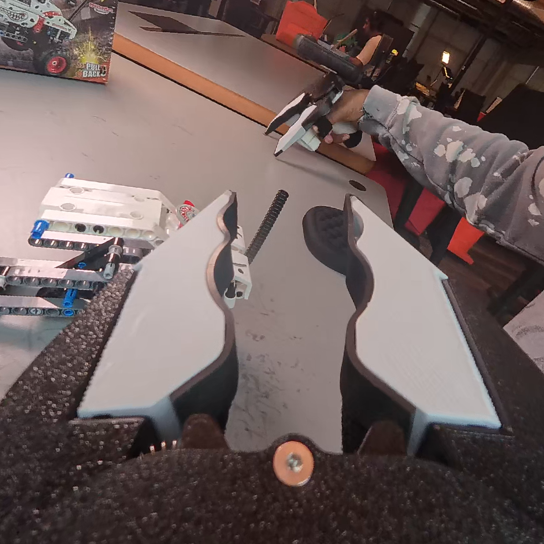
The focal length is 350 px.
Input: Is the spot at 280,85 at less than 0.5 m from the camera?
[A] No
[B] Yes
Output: [A]
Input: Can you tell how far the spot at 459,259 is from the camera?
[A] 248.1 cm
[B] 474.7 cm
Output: [A]
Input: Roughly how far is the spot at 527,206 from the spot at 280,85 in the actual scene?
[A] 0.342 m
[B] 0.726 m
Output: [B]
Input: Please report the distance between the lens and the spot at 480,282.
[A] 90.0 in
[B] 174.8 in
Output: [A]
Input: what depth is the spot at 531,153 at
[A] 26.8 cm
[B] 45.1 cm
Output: [B]
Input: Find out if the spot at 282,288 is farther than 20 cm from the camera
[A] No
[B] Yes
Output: [B]
